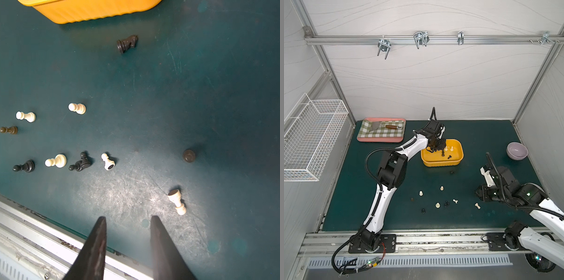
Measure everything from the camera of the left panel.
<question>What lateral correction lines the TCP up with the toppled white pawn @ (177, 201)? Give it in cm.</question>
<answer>Right: 6.9 centimetres.</answer>
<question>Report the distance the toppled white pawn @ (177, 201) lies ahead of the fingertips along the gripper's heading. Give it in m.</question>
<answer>0.085 metres.</answer>
